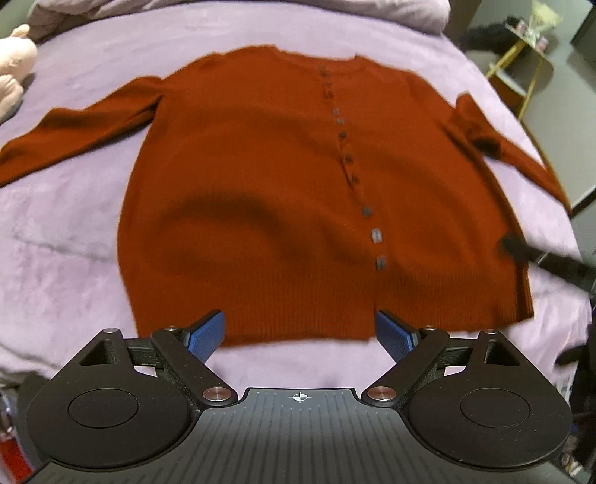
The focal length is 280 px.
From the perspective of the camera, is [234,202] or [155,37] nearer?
[234,202]

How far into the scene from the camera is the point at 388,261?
245 mm

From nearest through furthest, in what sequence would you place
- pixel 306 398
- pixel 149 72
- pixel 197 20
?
pixel 306 398 → pixel 149 72 → pixel 197 20

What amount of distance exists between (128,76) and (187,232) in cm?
37.2

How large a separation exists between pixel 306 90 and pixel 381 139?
0.135 m

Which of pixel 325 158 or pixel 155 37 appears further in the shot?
pixel 155 37

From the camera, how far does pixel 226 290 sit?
8.78 inches

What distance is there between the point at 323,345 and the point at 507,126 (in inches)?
25.28

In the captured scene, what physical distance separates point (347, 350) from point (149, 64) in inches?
21.58

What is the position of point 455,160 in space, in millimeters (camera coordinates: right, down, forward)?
(227, -125, 346)

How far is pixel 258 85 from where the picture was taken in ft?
1.163

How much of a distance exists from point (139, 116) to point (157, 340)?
319 mm

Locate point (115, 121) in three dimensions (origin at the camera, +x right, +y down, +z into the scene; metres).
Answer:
(-0.241, -0.164, 0.281)

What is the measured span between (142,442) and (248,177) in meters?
0.247

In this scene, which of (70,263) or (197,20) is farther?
(197,20)

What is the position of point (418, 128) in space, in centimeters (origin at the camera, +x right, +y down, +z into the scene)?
(17.9, -17.7, 36.6)

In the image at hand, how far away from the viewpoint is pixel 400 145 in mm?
332

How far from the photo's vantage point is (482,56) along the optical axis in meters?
1.503

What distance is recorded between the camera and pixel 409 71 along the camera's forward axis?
441 millimetres

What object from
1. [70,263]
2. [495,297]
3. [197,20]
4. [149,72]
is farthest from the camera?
[197,20]

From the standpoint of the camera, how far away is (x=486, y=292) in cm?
25.7

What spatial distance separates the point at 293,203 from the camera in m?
0.246

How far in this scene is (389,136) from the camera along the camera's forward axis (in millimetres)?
338
